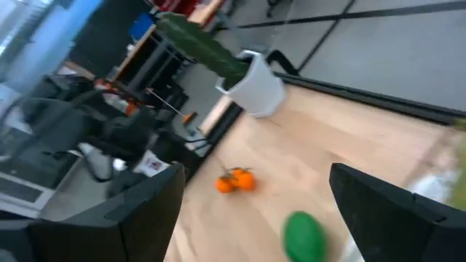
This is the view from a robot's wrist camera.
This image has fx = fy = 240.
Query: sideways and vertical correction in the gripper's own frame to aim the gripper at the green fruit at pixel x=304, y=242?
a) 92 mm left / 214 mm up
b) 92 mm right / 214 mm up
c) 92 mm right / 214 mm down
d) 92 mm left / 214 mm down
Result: c
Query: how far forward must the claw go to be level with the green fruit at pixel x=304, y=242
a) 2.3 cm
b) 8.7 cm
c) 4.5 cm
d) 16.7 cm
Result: d
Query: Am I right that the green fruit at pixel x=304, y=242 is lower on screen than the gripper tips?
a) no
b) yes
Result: b
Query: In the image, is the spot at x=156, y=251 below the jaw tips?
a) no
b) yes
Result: b
